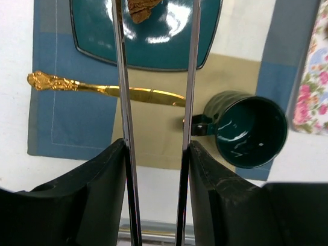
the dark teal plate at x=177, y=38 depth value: 307 millimeters
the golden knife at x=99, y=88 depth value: 331 millimeters
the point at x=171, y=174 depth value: 375 millimeters
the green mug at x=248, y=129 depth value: 354 millimeters
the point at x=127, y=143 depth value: 143 millimeters
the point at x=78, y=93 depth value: 331 millimeters
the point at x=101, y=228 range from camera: 93 millimeters
